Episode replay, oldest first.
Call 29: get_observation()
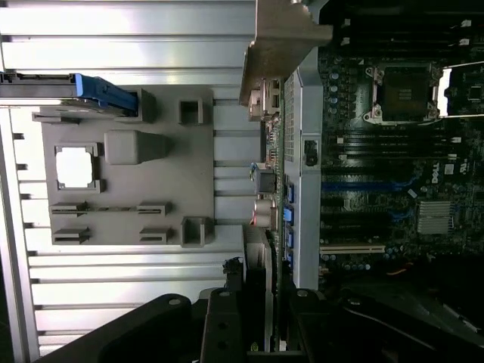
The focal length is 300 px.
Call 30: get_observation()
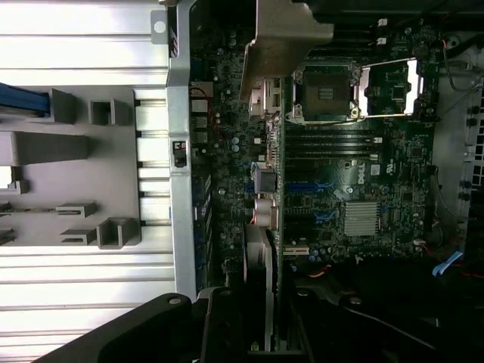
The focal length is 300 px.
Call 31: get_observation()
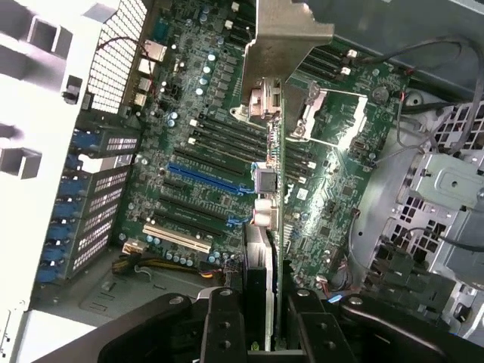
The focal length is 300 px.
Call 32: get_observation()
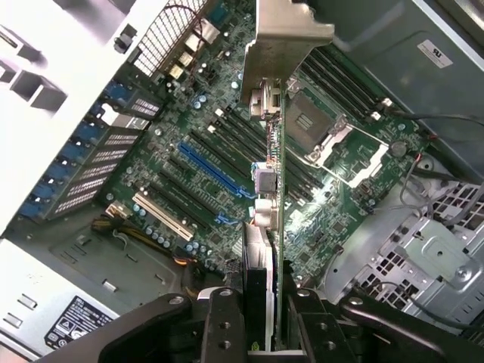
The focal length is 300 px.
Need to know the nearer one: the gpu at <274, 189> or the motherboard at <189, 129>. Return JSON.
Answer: {"estimate": "gpu"}
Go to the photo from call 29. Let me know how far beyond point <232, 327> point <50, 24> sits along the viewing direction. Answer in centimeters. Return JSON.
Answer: {"estimate_cm": 28.1}
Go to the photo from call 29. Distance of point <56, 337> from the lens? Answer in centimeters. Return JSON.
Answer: {"estimate_cm": 42.8}
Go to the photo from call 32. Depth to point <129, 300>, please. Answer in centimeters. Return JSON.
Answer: {"estimate_cm": 26.1}
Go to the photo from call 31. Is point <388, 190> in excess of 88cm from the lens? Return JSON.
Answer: {"estimate": false}
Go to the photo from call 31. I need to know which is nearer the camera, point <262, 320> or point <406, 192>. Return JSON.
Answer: {"estimate": "point <262, 320>"}
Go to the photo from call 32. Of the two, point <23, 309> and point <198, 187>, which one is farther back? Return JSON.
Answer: {"estimate": "point <198, 187>"}
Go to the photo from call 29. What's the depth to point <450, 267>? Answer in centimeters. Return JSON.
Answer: {"estimate_cm": 36.7}
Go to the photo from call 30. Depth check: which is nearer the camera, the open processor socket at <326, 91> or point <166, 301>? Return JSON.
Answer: {"estimate": "point <166, 301>"}
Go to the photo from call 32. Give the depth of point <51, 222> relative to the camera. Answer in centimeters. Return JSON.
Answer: {"estimate_cm": 27.6}
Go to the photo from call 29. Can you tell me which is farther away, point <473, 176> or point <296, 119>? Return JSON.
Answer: {"estimate": "point <473, 176>"}
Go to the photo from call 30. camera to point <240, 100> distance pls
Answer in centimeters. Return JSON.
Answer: {"estimate_cm": 36.4}
